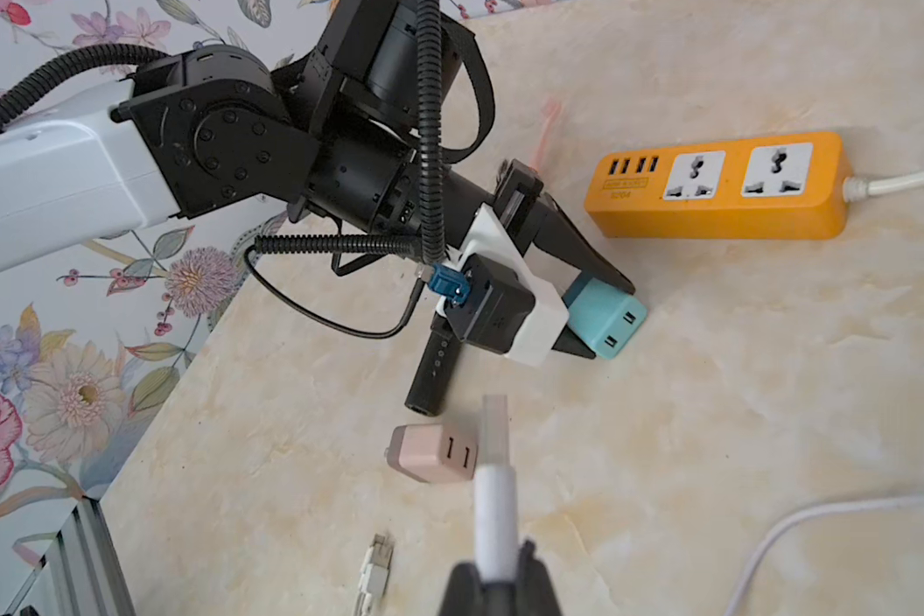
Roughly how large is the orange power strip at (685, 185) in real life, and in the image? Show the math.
Actual size ≈ 15.7 cm
Edge pixels: (591, 185), (842, 185)
Size in the image = 842 - 591 = 251 px
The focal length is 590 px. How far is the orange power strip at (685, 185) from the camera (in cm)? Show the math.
Distance = focal length * actual size / size in the image = 590 * 15.7 / 251 = 36.9 cm
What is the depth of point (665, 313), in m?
0.37
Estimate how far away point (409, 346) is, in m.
0.50
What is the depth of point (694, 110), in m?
0.44
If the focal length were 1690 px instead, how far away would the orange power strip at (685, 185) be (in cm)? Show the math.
Distance = focal length * actual size / size in the image = 1690 * 15.7 / 251 = 105.7 cm
